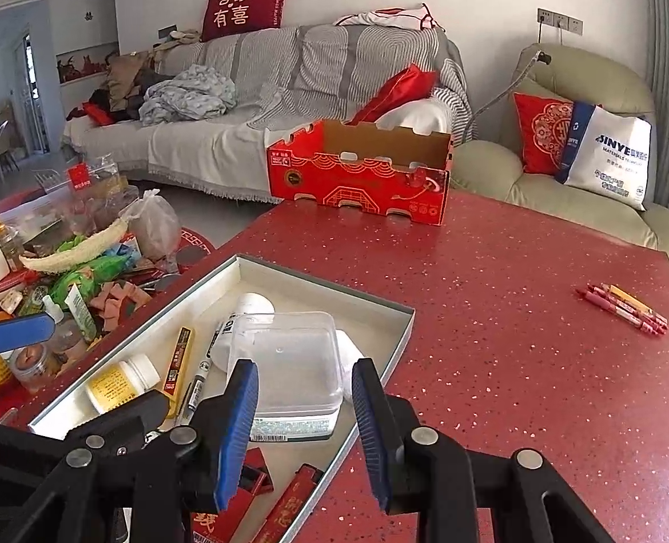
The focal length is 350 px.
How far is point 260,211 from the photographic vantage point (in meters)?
1.584

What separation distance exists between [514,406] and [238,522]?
0.238m

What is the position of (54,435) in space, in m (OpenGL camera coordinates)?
(-0.230, -0.137, -0.199)

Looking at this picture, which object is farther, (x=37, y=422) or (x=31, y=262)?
(x=31, y=262)

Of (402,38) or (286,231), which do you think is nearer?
(286,231)

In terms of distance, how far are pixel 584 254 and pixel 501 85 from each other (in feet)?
4.961

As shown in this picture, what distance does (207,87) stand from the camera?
1.698m

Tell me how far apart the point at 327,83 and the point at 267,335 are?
1.743 m

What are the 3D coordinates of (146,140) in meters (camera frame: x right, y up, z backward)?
(-1.015, 0.728, -1.642)

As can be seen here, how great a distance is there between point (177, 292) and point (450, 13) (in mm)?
1943

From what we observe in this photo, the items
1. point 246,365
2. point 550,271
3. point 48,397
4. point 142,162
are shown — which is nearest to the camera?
point 246,365

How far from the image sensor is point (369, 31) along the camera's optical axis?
1.484 meters

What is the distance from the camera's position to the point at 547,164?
3.605 feet

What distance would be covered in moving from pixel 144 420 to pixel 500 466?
12.5cm

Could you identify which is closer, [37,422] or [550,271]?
[37,422]

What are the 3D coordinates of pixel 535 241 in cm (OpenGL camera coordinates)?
(32.0, 4.8, -49.4)

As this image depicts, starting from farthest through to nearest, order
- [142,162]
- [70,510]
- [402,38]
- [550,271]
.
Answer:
[142,162], [402,38], [550,271], [70,510]

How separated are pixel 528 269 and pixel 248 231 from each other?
40.1 cm

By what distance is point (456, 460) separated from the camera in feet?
0.213

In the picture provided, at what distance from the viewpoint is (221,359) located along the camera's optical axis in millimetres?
267

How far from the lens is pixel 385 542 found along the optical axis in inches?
7.01

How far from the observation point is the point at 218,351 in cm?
26.7

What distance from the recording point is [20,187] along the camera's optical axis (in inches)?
102.62
